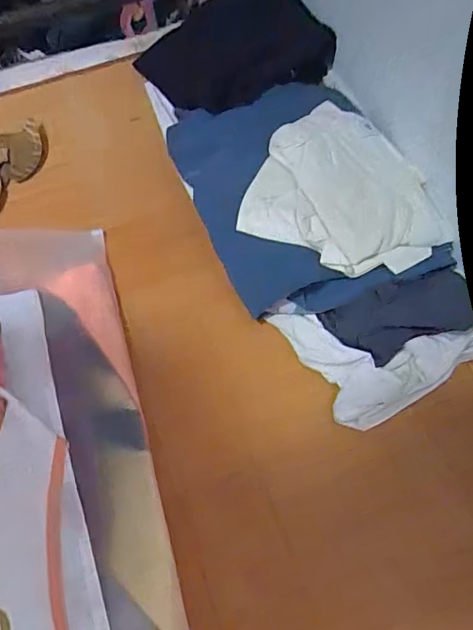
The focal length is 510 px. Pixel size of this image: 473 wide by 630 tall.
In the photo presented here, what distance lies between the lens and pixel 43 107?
667mm

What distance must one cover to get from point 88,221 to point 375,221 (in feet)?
1.080

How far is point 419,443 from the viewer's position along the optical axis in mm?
489

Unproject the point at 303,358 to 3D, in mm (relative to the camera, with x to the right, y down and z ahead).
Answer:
(68, 44, 520)

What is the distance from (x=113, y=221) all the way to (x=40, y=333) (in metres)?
0.185

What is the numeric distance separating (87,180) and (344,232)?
325mm

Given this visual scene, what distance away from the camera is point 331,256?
500 mm

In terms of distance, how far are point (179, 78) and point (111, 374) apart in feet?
1.468

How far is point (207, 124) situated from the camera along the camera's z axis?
60.1 cm

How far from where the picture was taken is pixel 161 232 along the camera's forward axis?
0.589m

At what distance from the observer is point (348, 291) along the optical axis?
50.5 cm

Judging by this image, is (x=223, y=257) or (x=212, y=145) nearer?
(x=223, y=257)

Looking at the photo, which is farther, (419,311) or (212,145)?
(212,145)

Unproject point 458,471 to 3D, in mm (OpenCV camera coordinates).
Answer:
(208, 147, 479)

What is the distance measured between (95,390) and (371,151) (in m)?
0.387

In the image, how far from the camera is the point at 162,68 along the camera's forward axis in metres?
0.696

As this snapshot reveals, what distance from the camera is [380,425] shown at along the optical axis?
49.2 centimetres

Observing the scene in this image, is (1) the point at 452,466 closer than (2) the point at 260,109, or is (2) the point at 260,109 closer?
(1) the point at 452,466

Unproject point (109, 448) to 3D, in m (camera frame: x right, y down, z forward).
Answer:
(-0.112, 0.118, 0.450)

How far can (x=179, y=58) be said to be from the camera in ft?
2.276

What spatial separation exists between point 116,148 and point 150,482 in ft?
1.373
